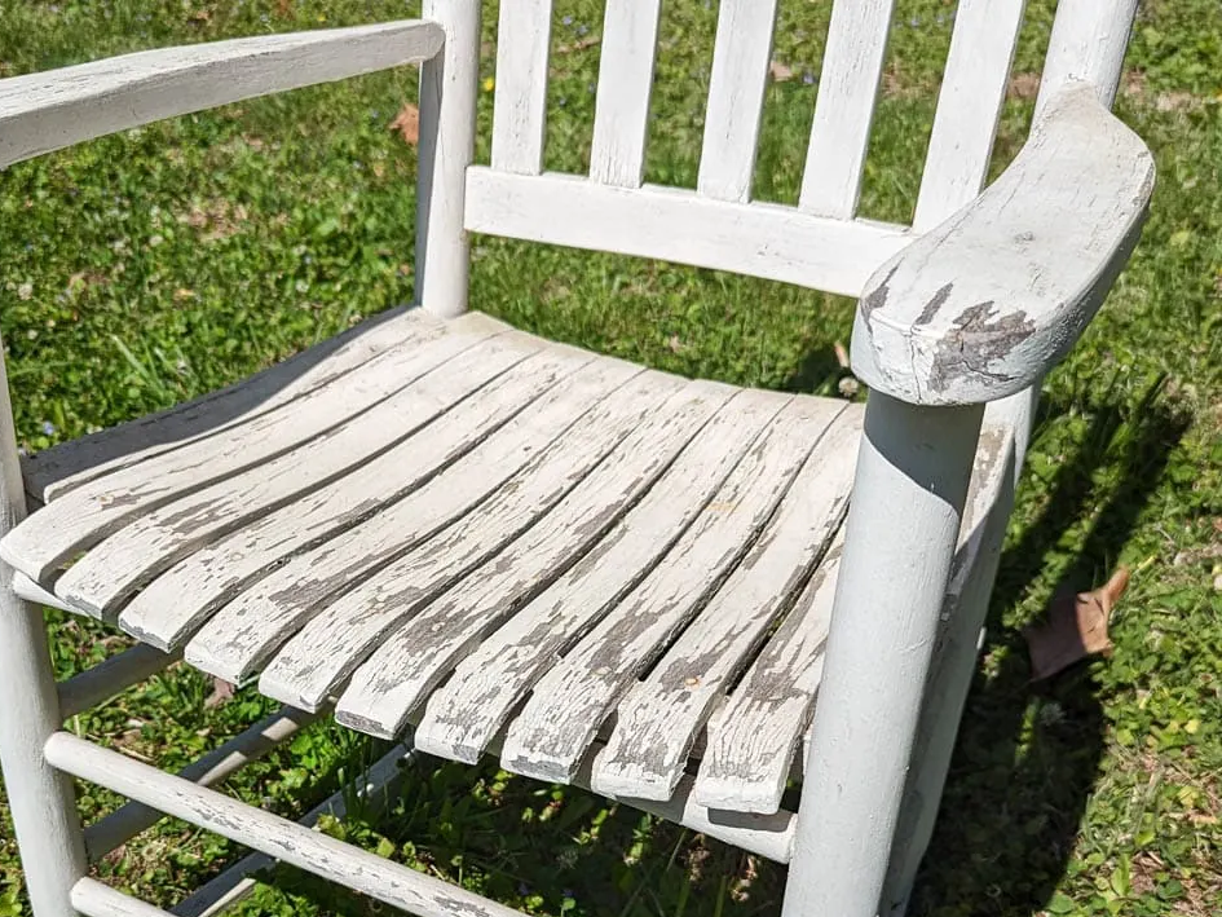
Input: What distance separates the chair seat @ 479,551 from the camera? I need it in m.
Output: Approx. 1.34 meters.
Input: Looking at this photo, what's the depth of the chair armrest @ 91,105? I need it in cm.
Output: Approx. 133 centimeters.
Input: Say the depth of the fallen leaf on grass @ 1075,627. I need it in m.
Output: Approx. 1.94 meters.
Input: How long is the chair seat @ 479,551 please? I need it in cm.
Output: Approx. 50 centimeters.
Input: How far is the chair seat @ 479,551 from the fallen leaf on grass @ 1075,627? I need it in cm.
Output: Approx. 81 centimeters.
